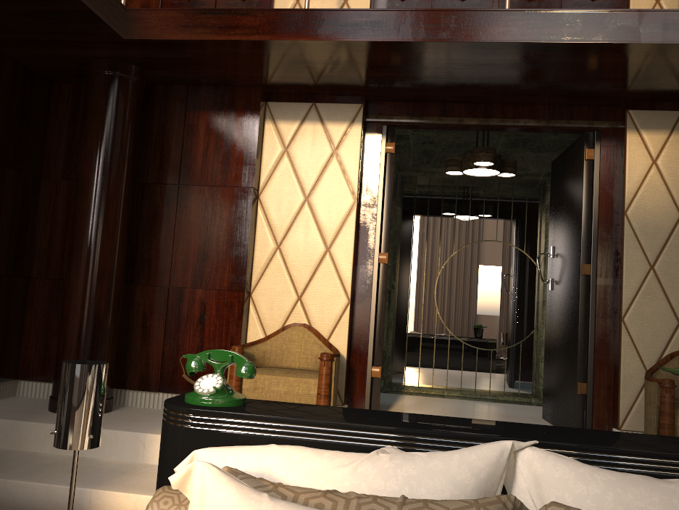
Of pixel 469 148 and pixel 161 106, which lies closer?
pixel 161 106

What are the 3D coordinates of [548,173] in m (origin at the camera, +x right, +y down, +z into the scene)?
(1.71, -0.67, 5.21)

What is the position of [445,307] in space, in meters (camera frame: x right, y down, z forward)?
(0.91, 0.45, 5.52)

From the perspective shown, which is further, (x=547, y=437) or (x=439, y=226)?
(x=439, y=226)

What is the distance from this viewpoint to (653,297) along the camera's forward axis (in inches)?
137

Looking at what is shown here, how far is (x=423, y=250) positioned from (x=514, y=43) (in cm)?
277

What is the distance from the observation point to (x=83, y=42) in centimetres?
334

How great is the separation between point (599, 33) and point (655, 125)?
2.96ft

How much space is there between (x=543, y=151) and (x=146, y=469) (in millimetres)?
3832

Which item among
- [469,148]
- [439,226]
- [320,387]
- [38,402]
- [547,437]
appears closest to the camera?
[547,437]

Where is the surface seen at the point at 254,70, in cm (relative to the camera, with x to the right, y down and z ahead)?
(-47, -102, 355)

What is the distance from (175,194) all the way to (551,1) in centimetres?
251

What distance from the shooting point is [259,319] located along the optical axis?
12.4 ft

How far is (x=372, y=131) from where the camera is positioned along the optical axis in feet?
12.9

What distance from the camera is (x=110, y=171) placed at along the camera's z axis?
352 cm

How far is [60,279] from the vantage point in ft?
12.8

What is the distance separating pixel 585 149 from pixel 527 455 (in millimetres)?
2934

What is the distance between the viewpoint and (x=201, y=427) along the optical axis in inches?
58.7

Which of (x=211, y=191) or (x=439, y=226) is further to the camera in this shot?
(x=439, y=226)

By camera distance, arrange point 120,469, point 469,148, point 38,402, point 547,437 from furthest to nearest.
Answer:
1. point 469,148
2. point 38,402
3. point 120,469
4. point 547,437

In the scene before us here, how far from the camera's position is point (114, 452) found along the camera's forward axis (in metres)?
3.06

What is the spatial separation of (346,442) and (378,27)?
7.31ft

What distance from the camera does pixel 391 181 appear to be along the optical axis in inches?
154
